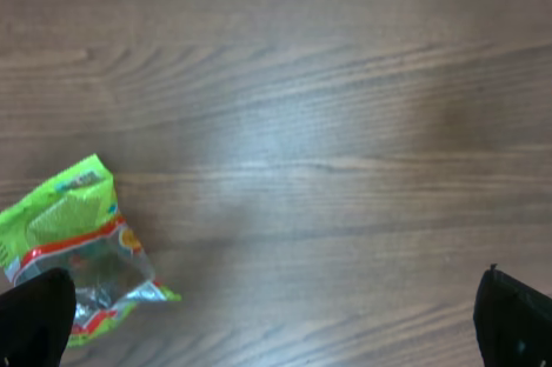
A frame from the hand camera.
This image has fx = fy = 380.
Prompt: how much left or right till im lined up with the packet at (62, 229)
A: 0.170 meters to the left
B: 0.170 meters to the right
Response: A

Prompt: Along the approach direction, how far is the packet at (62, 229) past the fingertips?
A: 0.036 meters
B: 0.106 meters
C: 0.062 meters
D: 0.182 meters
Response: D

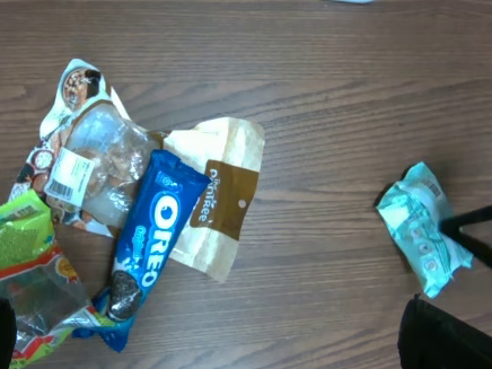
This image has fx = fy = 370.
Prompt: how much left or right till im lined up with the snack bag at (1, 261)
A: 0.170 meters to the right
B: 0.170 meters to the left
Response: B

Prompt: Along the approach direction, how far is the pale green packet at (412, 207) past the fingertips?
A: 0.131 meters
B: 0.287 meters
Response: B

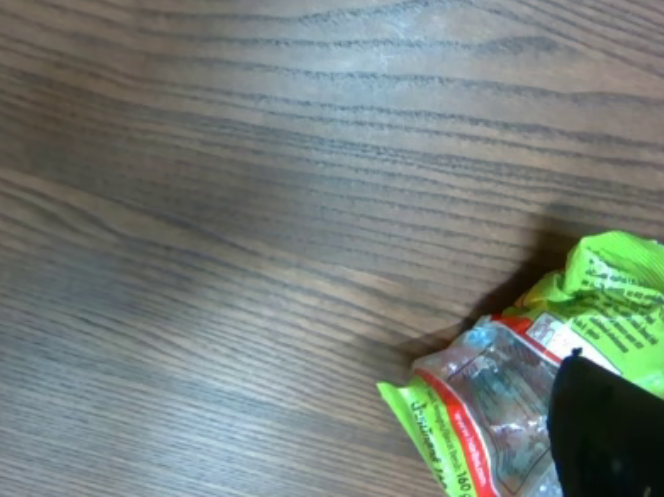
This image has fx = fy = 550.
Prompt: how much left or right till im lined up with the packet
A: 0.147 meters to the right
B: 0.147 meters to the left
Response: A

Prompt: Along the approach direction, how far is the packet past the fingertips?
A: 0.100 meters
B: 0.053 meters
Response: A

